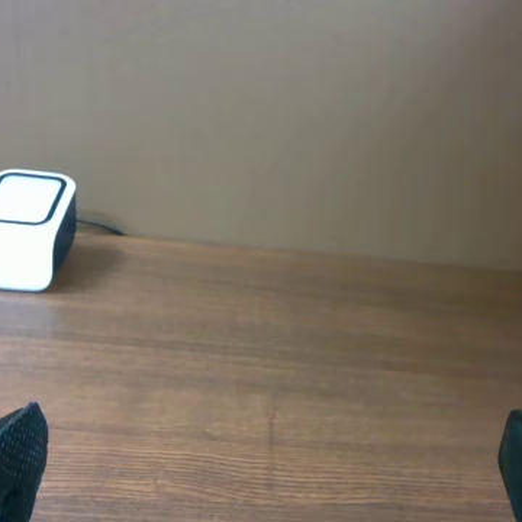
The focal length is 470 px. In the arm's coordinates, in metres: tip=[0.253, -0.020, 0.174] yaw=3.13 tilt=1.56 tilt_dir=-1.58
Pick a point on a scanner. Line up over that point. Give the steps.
Scanner: at (18, 231)
Spot straight below the gripper: below the image
Error right in the image ≈ -0.234 m
Error up in the image ≈ 0.349 m
Image right, in the arm's axes = (cos(yaw), sin(yaw)) = (cos(3.13), sin(3.13)) = (-1.000, 0.012)
Image up, in the arm's axes = (-sin(yaw), cos(yaw)) = (-0.012, -1.000)
Move = error right × image right + error up × image up = -0.234 × (-1.000, 0.012) + 0.349 × (-0.012, -1.000) = (0.230, -0.352) m
New position = tip + move = (0.253, -0.020) + (0.230, -0.352) = (0.483, -0.372) m
Length of the move = √(0.230² + (-0.352)²) = 0.420 m
Already lined up (within 0.02 m)? 0.420 ≥ 0.02, so no
